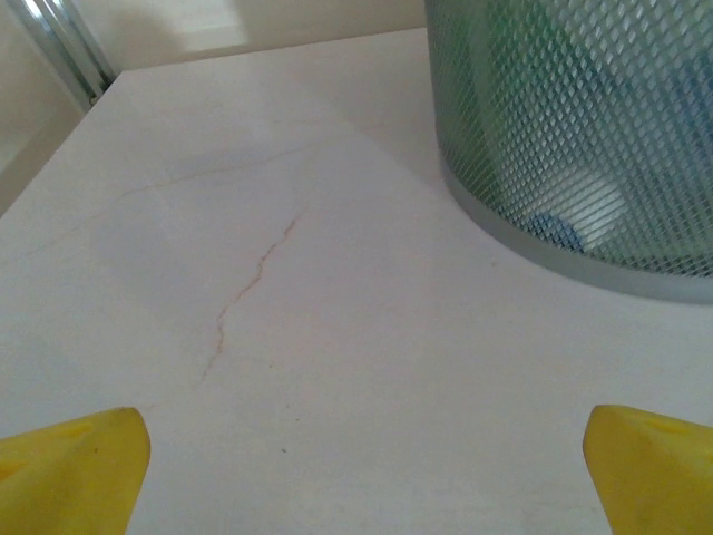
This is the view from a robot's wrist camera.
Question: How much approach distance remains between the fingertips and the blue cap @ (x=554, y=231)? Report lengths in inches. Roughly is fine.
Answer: 4

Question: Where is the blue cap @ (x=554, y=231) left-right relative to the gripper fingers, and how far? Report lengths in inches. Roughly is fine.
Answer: right: 3

